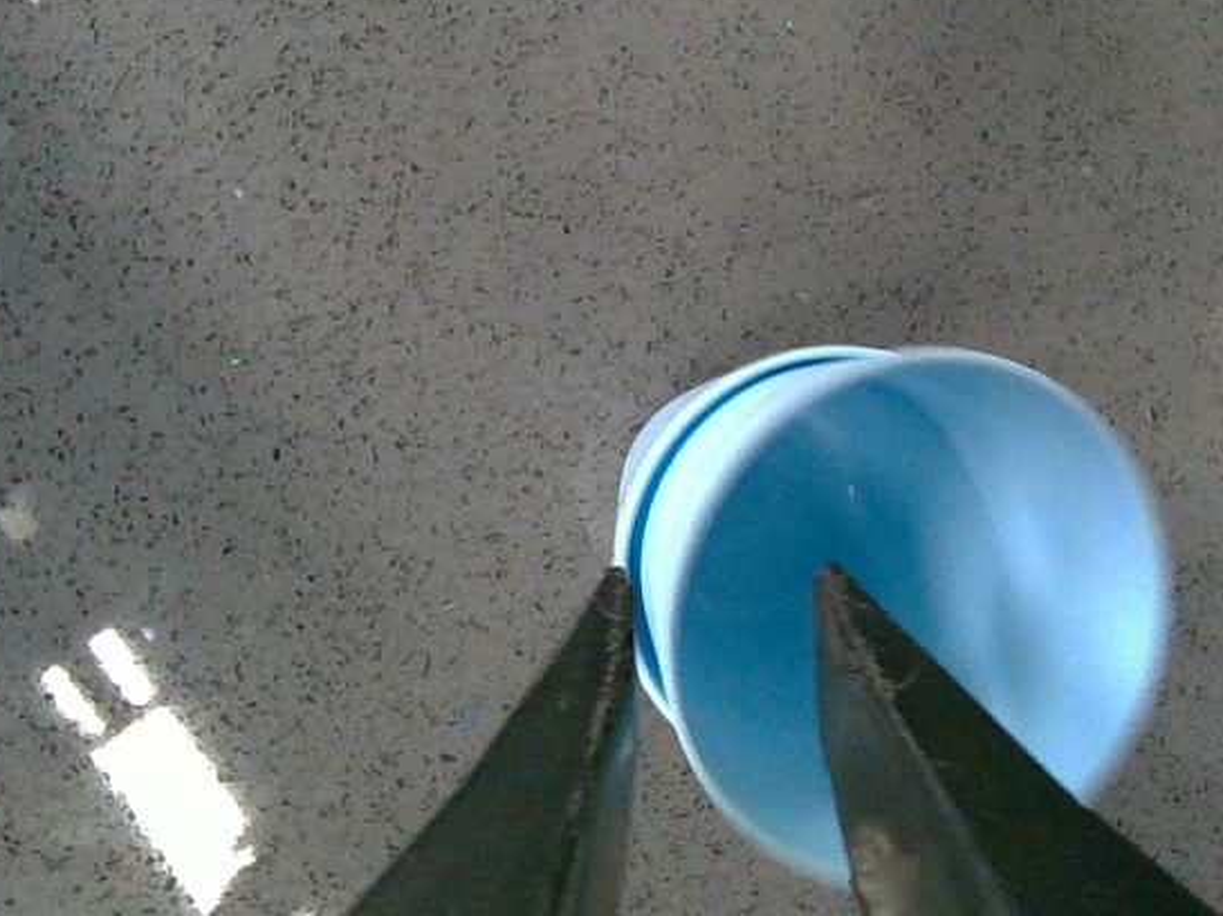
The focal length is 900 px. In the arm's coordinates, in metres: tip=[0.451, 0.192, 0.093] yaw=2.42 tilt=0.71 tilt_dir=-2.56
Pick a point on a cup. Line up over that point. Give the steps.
Cup: at (968, 488)
Spot straight below the gripper: (566, 550)
Error right in the picture ≈ 0.055 m
Error up in the picture ≈ 0.014 m
Picture right, in the arm's axes = (cos(yaw), sin(yaw)) = (cos(2.42), sin(2.42)) = (-0.751, 0.661)
Picture up, in the arm's axes = (-sin(yaw), cos(yaw)) = (-0.661, -0.751)
Move = error right * picture right + error up * picture up = 0.055 * (-0.751, 0.661) + 0.014 * (-0.661, -0.751) = (-0.051, 0.026) m
Target = tip + move = (0.451, 0.192) + (-0.051, 0.026) = (0.400, 0.218) m
Distance to move = sqrt((-0.051)^2 + 0.026^2) = 0.057 m
Lined up to begin with (within 0.02 m)? 0.057 >= 0.02, so no
